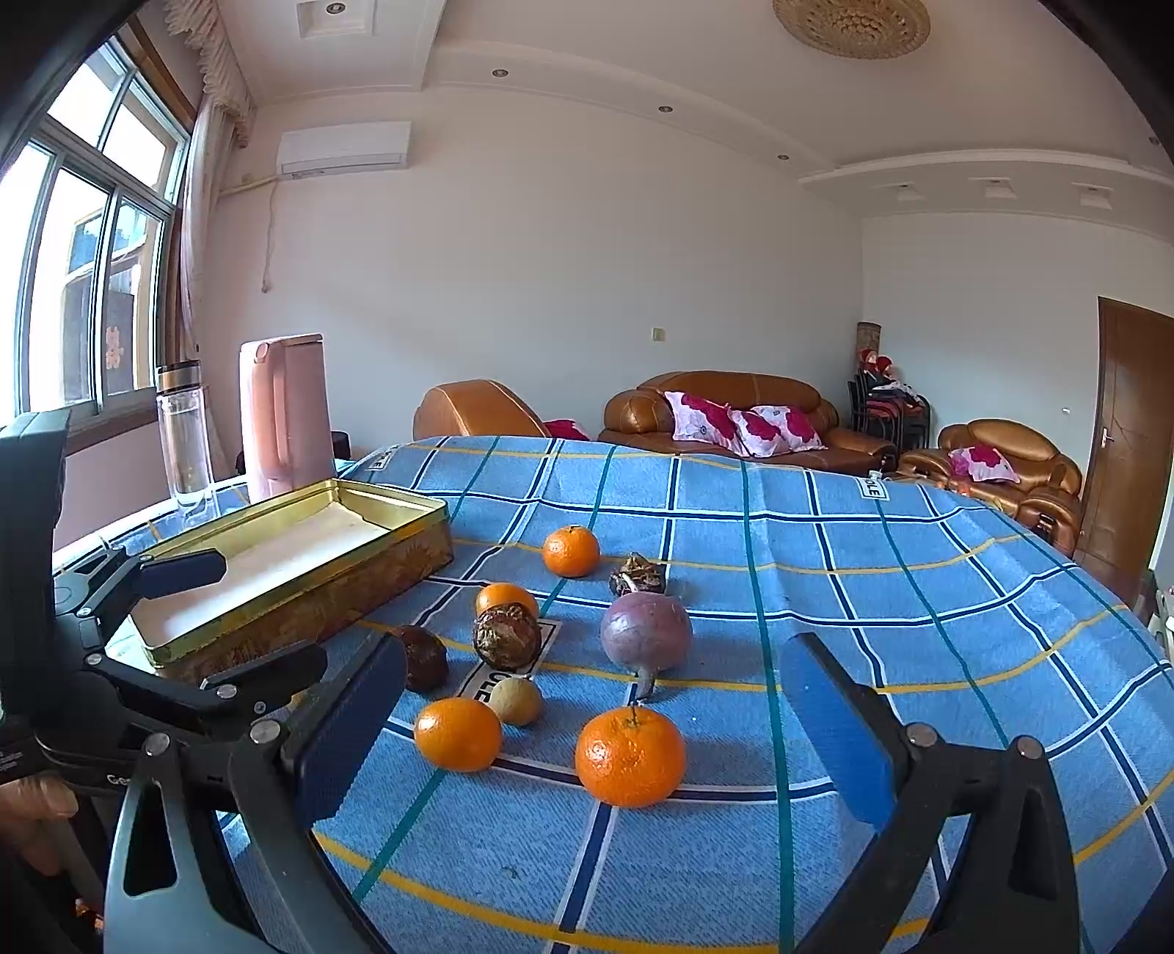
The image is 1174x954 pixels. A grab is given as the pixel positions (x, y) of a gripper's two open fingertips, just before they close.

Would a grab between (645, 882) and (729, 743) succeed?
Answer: No

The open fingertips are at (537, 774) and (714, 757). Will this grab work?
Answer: Yes

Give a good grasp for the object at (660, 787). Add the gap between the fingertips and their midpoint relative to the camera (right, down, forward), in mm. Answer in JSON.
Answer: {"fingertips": [[552, 764], [706, 776]], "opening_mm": 68, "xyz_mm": [16, 117, 173]}

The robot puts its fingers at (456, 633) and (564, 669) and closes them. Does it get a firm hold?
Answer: Yes

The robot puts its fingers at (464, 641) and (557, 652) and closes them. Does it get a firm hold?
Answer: Yes

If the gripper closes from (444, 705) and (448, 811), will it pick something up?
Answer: Yes

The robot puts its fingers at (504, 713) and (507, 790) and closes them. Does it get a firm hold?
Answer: No

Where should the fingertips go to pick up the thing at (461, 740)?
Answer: [[377, 744], [552, 754]]

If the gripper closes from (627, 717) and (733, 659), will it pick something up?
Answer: No

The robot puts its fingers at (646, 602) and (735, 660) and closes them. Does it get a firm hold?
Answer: No

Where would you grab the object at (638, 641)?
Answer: [[596, 633], [677, 675]]

